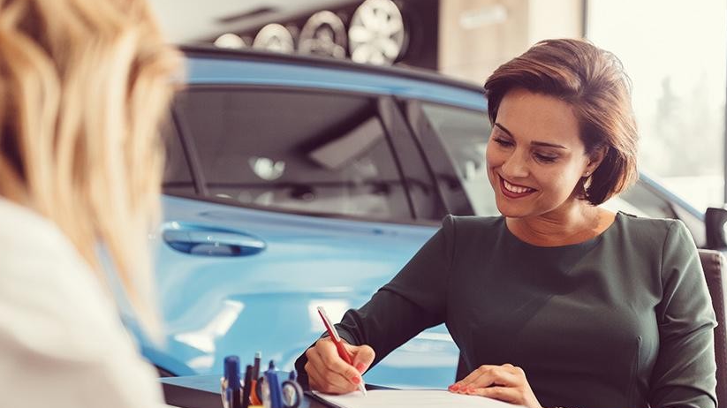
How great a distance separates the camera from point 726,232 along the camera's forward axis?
7.48ft

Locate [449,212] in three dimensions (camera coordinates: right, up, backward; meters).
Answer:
(0.24, -0.02, -2.90)

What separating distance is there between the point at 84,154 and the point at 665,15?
657cm

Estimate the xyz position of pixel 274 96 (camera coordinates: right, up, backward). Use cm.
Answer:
(-23, 28, -268)

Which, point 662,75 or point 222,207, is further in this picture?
point 662,75

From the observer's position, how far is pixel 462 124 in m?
3.01

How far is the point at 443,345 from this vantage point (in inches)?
107

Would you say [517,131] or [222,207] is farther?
[222,207]

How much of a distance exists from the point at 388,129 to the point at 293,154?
0.29m

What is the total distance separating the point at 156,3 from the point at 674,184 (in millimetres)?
4656

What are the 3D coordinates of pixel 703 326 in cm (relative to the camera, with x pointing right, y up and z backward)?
(53, -19, -165)

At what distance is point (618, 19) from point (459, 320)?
580cm

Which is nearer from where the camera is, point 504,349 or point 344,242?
point 504,349

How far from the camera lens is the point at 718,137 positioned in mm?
6499

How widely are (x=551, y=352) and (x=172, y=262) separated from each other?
1002 mm

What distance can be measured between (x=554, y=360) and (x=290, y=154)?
1284 mm

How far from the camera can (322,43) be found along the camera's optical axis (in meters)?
8.93

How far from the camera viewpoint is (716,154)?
21.4ft

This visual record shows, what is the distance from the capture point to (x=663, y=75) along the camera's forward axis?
6783 millimetres

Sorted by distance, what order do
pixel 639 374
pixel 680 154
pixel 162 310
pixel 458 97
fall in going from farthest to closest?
1. pixel 680 154
2. pixel 458 97
3. pixel 162 310
4. pixel 639 374

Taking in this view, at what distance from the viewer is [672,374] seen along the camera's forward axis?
1612 mm

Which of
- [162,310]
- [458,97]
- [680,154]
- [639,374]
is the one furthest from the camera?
[680,154]

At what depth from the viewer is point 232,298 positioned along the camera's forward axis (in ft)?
7.89
